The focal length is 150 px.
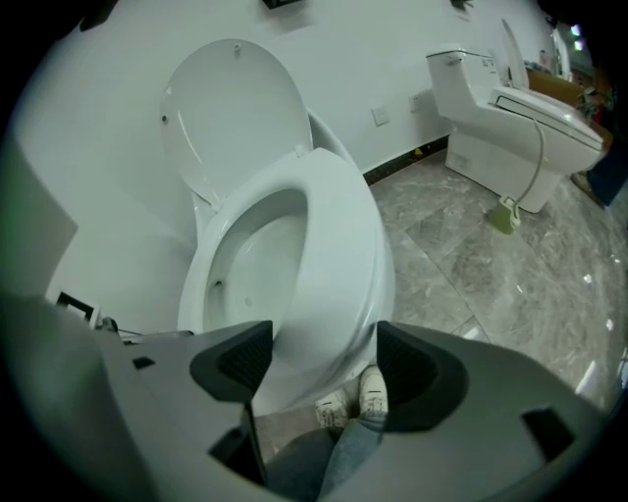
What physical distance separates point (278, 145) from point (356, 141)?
1.716ft

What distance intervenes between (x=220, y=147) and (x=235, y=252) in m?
0.262

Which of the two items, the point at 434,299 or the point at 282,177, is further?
the point at 434,299

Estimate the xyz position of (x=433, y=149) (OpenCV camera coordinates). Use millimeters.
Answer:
(745, -649, 714)

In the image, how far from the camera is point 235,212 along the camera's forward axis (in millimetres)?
295

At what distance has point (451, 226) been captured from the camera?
46.9 centimetres

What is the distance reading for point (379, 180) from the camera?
0.807m

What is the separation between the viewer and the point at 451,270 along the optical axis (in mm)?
400

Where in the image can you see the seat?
(339, 254)

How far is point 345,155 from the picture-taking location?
230 millimetres

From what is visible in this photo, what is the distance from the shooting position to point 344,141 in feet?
2.008

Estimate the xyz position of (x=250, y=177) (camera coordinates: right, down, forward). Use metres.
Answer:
(-0.170, -0.176, 0.327)

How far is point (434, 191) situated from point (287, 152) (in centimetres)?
70.2

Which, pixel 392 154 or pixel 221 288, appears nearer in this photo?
pixel 221 288

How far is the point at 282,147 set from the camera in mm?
291

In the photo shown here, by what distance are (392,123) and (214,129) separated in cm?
79.6

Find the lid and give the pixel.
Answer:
[231,107]

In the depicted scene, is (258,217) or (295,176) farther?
(258,217)

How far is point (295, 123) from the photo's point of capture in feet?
0.836
